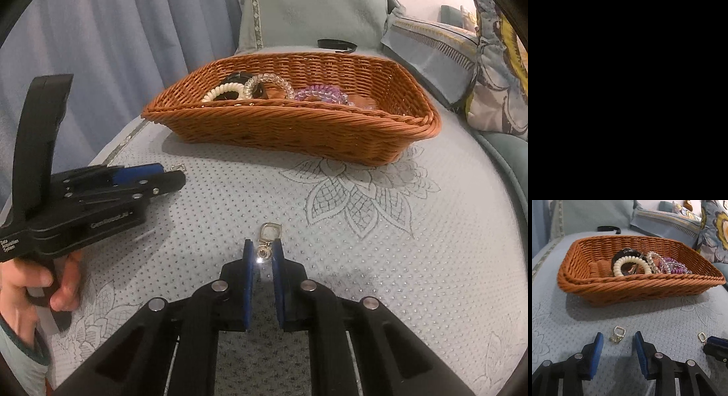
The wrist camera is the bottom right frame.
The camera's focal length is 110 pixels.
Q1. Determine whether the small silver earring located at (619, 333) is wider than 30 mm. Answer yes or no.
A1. No

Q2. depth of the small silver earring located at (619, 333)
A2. Around 130 mm

